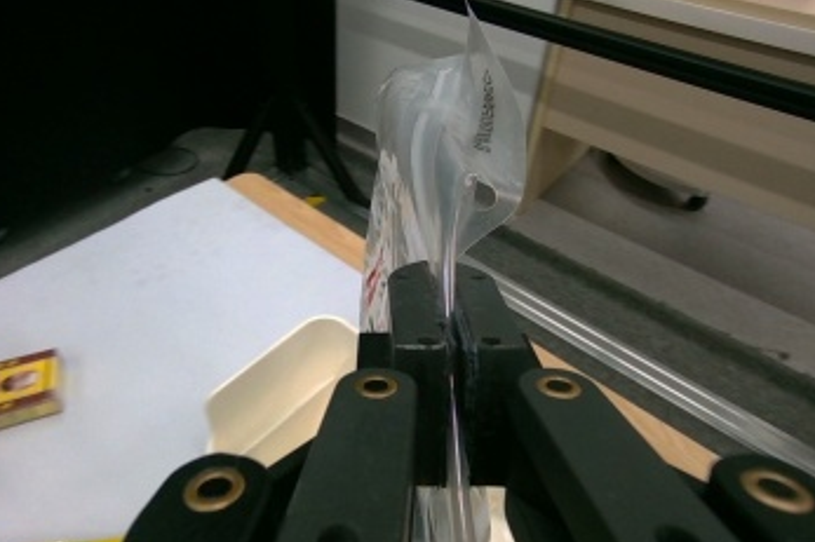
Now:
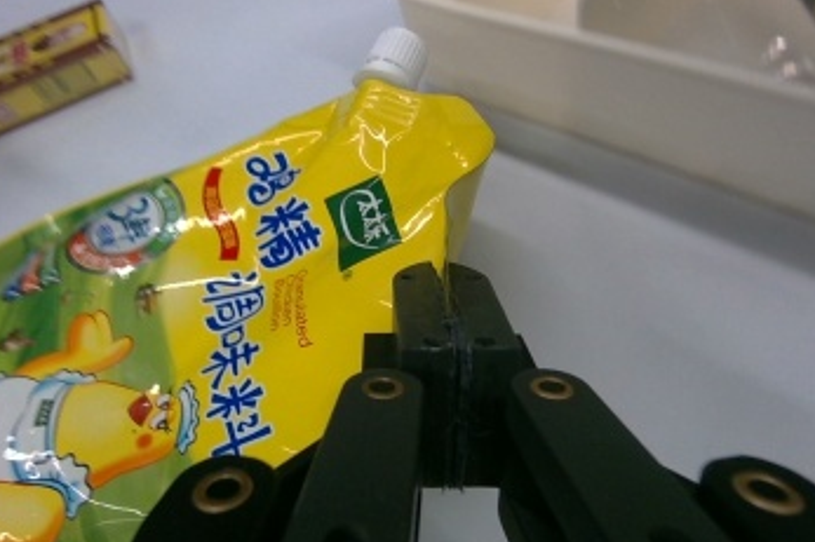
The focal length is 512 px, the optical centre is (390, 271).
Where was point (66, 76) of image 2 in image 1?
[18, 412]
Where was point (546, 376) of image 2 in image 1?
on the gripper
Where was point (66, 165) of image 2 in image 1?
[0, 483]
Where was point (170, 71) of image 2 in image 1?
[88, 413]
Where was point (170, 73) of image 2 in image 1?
[87, 415]
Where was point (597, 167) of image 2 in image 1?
out of view
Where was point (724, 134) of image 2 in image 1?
out of view
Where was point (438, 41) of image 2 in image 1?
hidden
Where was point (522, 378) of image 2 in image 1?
on the gripper
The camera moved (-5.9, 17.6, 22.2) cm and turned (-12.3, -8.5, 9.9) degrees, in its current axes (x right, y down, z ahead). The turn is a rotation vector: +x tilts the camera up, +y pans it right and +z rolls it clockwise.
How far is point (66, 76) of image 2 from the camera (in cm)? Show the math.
Same point in image 1: (18, 412)
Lens distortion: small
Corrected for the turn = (18, 412) rotated by (12.3, 8.5, -9.9) degrees = (152, 340)
Disparity in y = 340 - 76 = 264 px
Pixels from centre = 340 - 271 = 69 px
Depth = (focal length * move down - pixels from centre * move ahead) / disparity = (512 * 17.6 - 69 * 22.2) / 264 = (9011.2 - 1531.8) / 264 = 7479.4 / 264 = 28.3 cm
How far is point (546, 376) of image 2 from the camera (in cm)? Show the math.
Same point in image 1: it moves with the camera, so can't triangulate
Estimated depth ~ 7.3 cm
